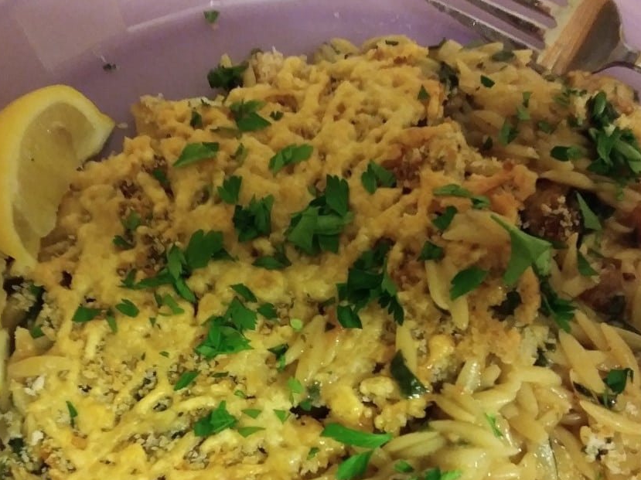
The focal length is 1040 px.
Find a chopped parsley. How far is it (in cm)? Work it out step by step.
Position in the image: (369, 287)
Edge pixels: (354, 328), (386, 239)
Apparent span = sqrt((386 - 354)^2 + (328 - 239)^2) = 95 px
Real span: about 2.4 cm
Distance = focal length * real span / apparent span = 1040 * 2.4 / 95 = 26.3 cm
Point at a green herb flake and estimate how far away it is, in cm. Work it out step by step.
Position in the image: (525, 253)
Edge pixels: (496, 215), (540, 276)
Apparent span = sqrt((540 - 496)^2 + (276 - 215)^2) = 75 px
Real span: about 1.9 cm
Distance = focal length * real span / apparent span = 1040 * 1.9 / 75 = 26.3 cm
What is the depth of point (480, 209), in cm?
26.5
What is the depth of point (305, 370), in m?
0.264
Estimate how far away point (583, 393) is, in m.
0.271
